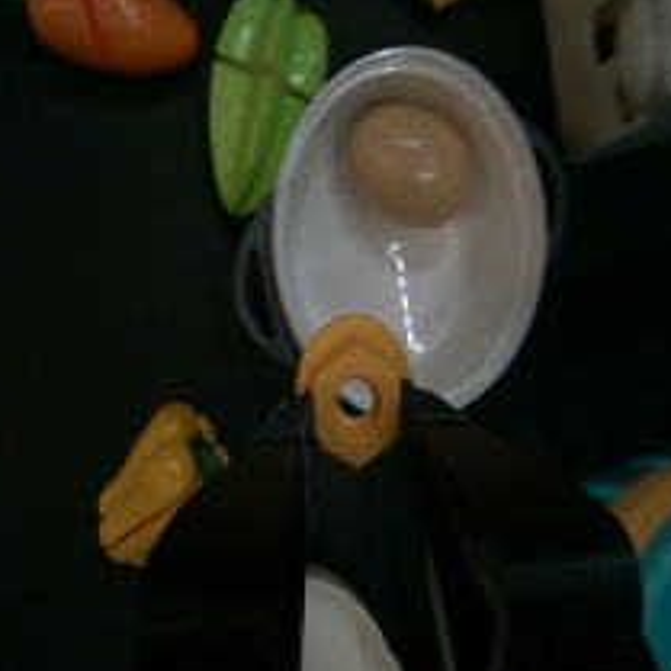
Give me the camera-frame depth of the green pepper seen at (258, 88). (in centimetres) Around 22.7 cm.
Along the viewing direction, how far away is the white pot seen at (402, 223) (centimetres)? Around 25.0 cm.
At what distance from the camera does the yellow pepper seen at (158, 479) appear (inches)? Around 8.4 in.
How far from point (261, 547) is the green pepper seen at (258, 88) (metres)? Around 0.187 m.
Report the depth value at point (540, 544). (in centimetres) Around 7.3 cm.
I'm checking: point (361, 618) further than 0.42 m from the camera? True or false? False.
